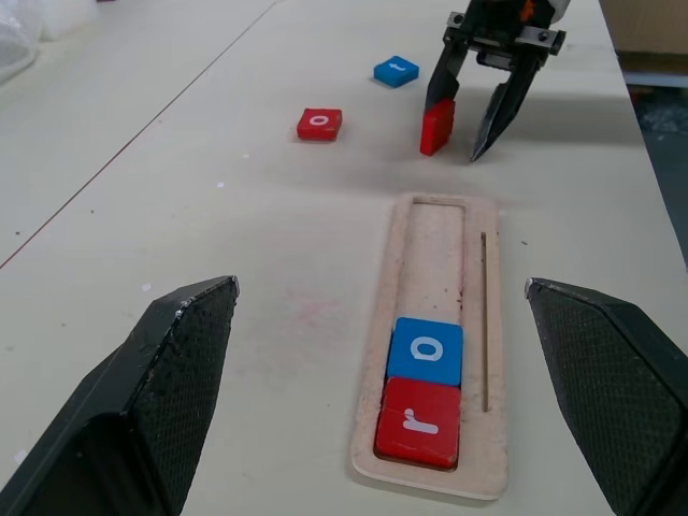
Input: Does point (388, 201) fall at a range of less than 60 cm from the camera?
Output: Yep
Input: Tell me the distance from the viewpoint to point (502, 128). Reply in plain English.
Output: It's roughly 28.1 cm from the lens.
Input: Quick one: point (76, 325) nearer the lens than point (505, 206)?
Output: Yep
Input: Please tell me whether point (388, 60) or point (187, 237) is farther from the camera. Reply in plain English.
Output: Point (388, 60) is the more distant one.
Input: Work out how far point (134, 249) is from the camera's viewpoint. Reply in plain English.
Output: Roughly 24.8 cm from the viewpoint.
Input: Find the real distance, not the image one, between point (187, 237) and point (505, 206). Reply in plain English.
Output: ~19.6 cm
